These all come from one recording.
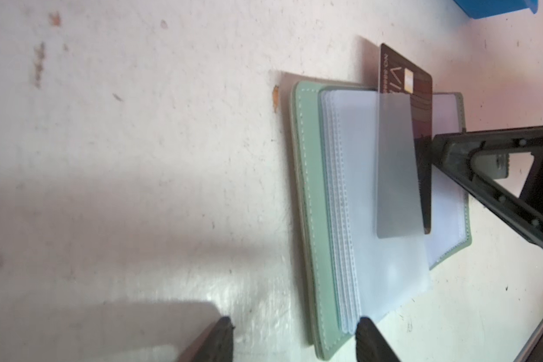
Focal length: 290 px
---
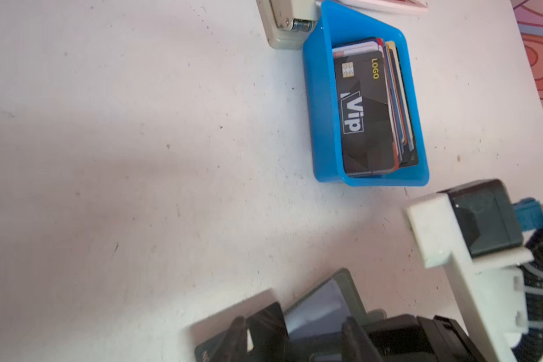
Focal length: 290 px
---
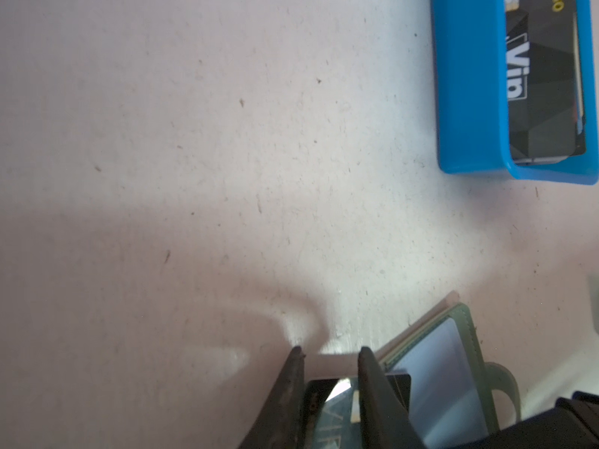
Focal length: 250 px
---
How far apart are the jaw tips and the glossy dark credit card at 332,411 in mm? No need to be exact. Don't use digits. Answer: Twenty-three millimetres
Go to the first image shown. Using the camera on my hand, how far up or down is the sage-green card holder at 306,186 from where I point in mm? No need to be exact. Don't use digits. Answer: Up thirty-five millimetres
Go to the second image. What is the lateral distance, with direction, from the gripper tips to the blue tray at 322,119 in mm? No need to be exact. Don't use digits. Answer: Right twenty-three millimetres
